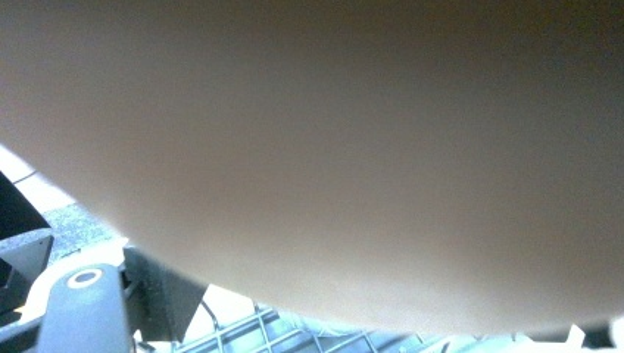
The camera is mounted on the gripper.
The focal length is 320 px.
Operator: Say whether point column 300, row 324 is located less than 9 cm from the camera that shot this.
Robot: No
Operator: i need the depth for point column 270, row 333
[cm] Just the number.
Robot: 20.5
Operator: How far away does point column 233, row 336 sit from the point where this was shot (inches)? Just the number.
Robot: 8.1
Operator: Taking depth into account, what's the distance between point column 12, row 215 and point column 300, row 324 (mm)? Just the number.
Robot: 1249
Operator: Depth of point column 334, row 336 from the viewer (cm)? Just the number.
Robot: 20.4
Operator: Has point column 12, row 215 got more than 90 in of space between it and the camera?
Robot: No
